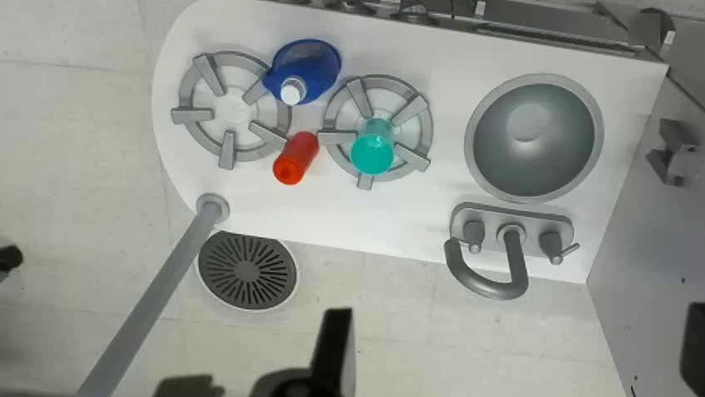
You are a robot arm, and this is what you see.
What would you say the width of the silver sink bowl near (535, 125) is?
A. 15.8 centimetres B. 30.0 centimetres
A.
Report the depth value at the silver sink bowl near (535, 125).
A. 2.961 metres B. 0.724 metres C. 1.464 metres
B.
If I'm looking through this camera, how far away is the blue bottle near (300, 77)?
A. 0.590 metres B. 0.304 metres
A.
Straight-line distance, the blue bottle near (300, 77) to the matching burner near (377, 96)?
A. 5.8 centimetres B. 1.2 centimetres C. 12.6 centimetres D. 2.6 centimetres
C.
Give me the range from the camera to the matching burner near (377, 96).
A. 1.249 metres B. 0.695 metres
B.
